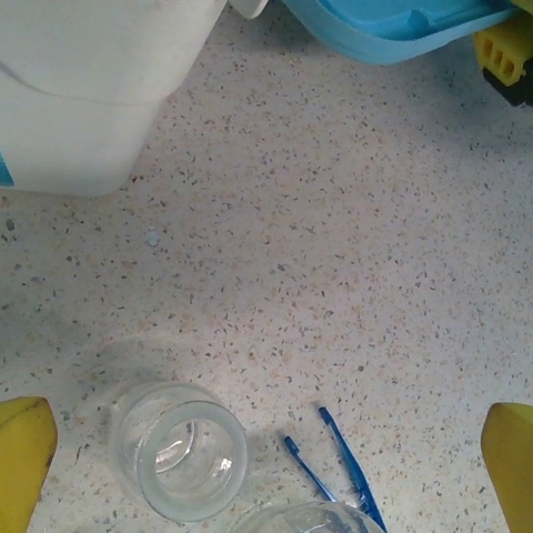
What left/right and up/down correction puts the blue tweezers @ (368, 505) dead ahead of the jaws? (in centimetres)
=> Right: 5.4 cm; down: 14.3 cm
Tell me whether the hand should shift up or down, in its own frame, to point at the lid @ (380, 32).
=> Up
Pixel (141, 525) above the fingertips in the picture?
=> No
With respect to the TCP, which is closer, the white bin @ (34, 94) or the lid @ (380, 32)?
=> The white bin
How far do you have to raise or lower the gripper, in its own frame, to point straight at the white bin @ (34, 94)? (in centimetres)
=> Up: 6.2 cm
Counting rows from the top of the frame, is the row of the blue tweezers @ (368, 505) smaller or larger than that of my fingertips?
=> Larger
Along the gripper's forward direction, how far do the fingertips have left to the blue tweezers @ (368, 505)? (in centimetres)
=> Approx. 7.8 cm
